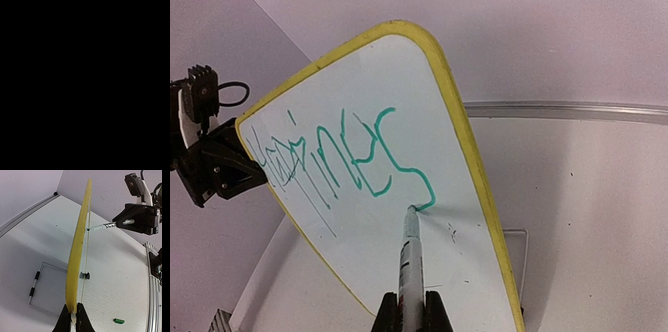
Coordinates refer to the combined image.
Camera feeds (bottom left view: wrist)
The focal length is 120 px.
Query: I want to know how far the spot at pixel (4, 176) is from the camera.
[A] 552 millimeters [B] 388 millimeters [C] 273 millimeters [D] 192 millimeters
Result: [C] 273 millimeters
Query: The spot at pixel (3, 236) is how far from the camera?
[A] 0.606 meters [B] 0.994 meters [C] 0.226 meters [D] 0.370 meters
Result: [D] 0.370 meters
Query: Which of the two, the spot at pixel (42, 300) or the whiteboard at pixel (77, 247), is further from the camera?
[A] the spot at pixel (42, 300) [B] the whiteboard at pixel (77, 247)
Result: [A] the spot at pixel (42, 300)
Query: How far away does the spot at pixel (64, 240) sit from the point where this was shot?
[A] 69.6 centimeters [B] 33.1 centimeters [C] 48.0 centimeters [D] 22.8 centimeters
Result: [C] 48.0 centimeters
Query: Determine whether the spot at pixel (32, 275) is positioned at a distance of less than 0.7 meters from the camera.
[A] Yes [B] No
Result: [A] Yes
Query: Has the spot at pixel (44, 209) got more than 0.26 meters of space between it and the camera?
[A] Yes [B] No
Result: [A] Yes
